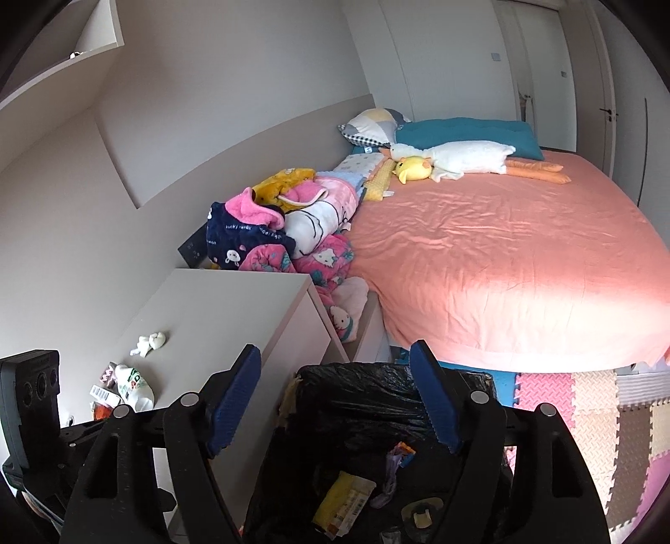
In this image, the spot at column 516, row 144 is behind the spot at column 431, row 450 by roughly 74.9 cm.
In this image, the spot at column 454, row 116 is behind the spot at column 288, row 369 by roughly 165.6 cm.
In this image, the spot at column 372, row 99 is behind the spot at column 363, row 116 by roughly 58.8 cm.
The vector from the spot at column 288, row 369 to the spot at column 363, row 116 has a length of 184.8 cm.
